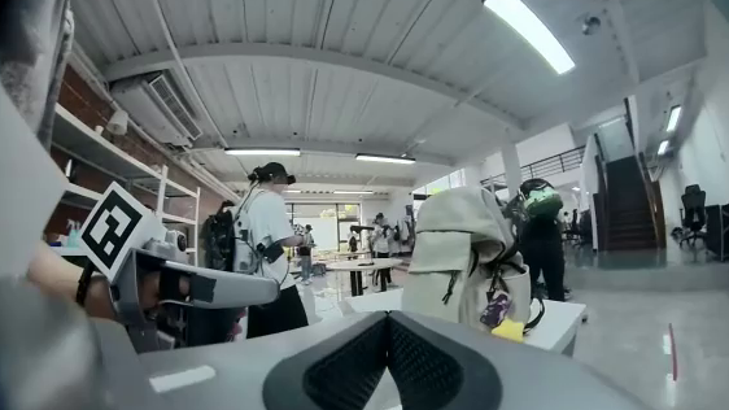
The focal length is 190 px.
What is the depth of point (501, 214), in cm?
43.6
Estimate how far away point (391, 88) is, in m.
2.195
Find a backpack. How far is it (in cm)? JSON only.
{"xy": [466, 260], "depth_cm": 41.8}
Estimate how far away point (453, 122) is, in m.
2.988
